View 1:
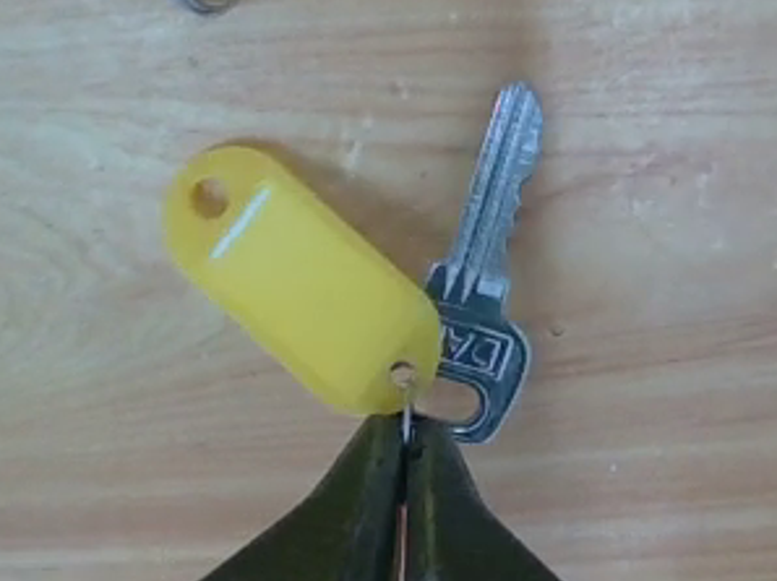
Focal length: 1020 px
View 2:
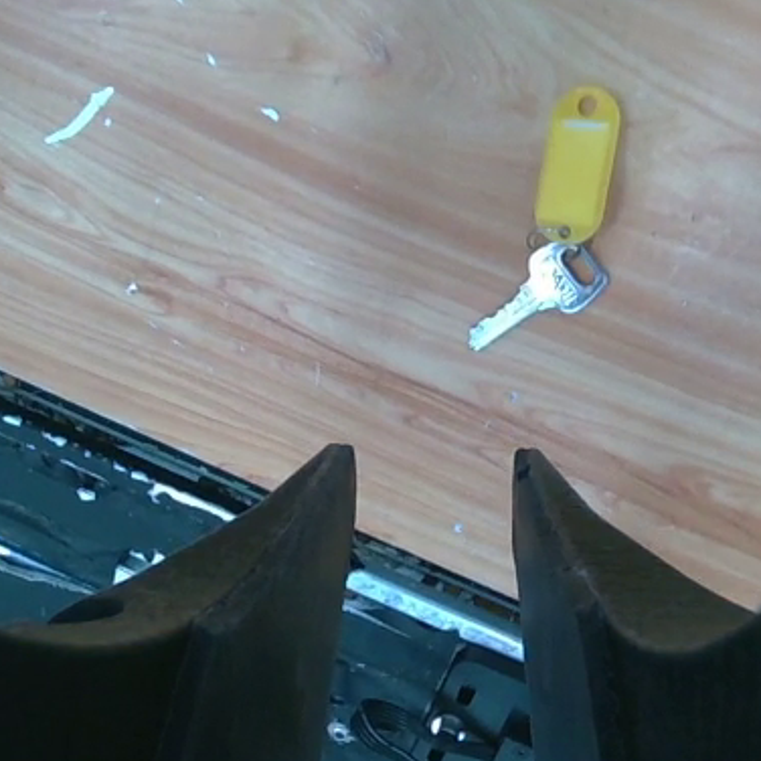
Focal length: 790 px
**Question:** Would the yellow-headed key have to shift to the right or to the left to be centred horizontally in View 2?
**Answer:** Left

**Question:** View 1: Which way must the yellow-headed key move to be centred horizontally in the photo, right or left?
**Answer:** Right

